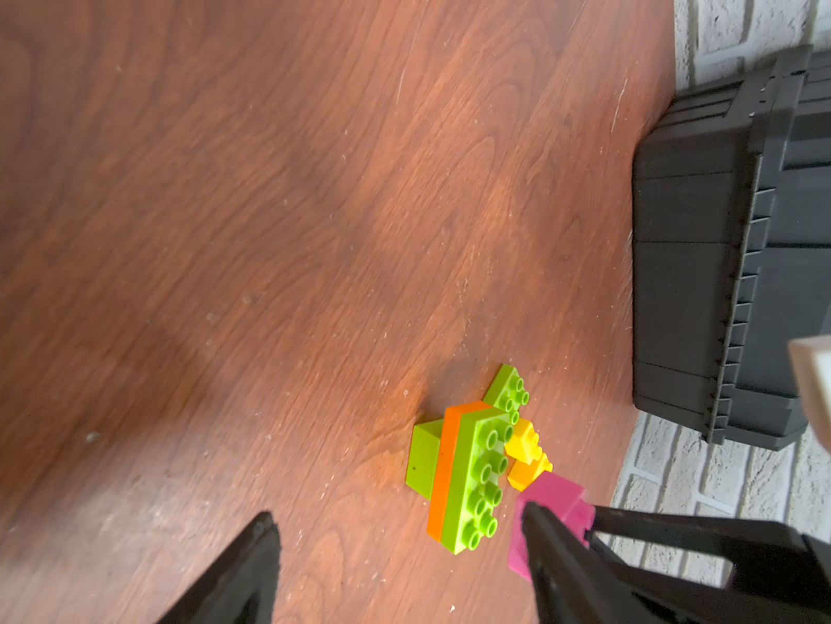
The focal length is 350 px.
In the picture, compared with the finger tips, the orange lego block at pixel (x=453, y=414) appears higher.
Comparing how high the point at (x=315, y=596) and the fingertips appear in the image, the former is lower.
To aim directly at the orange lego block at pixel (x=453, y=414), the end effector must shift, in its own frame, down.
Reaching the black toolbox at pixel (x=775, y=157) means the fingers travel 30.2 cm to the right, 7.2 cm up and 24.9 cm forward.
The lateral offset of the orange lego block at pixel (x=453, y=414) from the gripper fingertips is 2.3 cm to the right.
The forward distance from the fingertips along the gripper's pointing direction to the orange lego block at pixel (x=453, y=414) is 7.1 cm.
